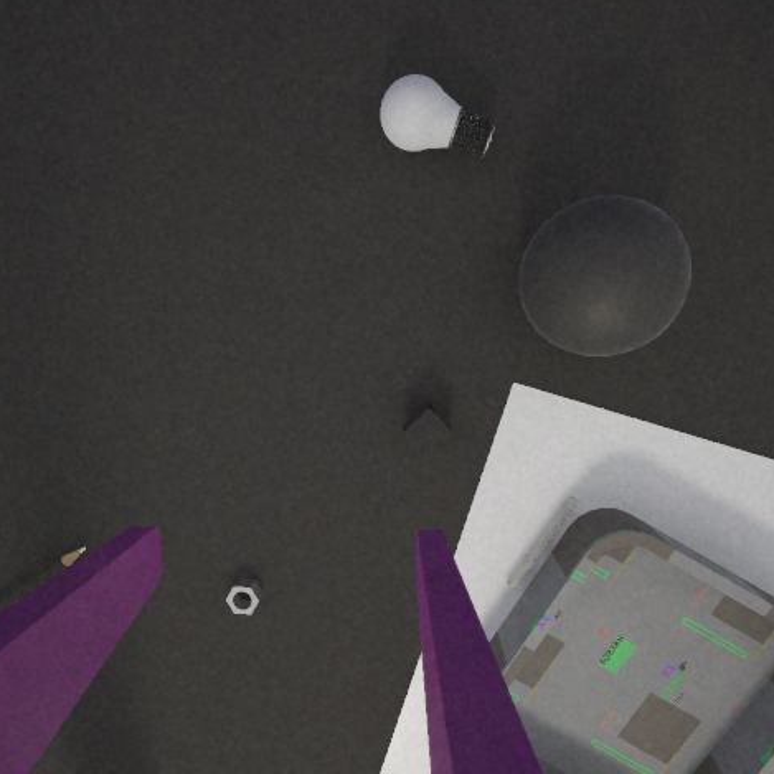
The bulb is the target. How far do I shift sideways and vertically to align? That's 1.7 inches right and 5.6 inches up.
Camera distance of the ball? 7.2 inches, roughly.
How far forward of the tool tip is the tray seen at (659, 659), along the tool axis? Roughly 4.7 inches ahead of the tips.
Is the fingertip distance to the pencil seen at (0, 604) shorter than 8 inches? No.
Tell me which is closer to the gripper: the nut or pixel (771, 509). Pretty sure it's the nut.
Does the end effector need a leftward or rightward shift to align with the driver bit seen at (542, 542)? The answer is right.
